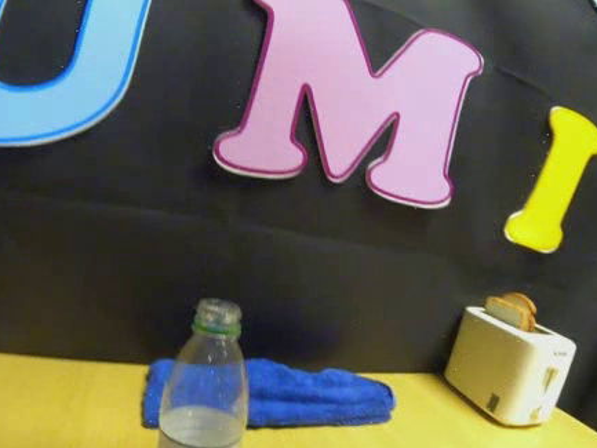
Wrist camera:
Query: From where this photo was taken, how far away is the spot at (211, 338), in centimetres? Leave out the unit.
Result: 27.2
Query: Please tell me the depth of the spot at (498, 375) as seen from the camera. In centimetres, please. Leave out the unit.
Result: 60.9
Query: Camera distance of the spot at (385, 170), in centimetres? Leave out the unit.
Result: 59.1
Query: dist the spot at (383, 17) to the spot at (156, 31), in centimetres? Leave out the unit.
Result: 29.2
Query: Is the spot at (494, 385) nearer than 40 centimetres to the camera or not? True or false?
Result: false
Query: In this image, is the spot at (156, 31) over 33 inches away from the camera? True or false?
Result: false
